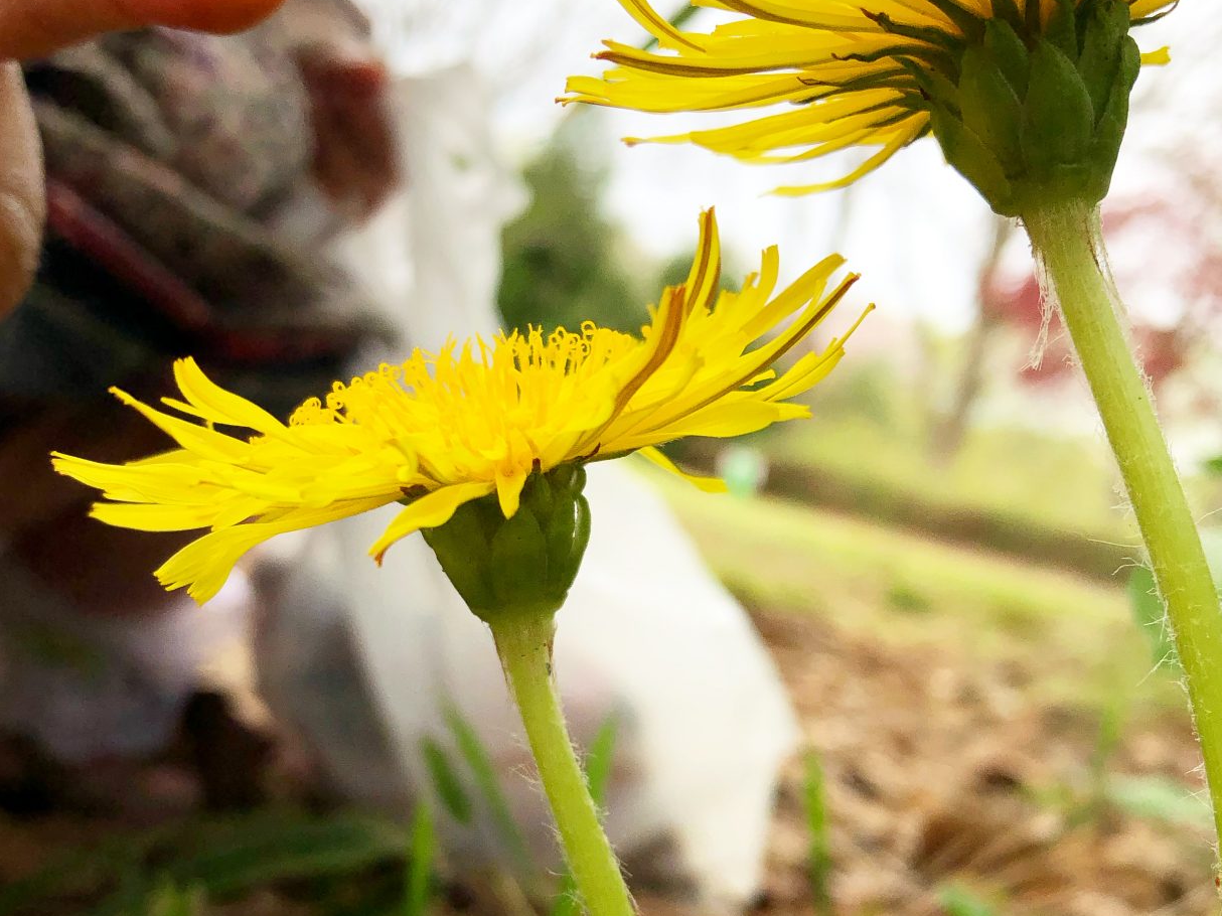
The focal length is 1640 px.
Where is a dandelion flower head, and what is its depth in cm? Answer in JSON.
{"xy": [471, 417], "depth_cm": 9.7}
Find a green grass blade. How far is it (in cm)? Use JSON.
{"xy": [566, 903], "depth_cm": 14.3}
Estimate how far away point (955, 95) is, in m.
0.096
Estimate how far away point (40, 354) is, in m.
0.184
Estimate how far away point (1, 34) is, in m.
0.106
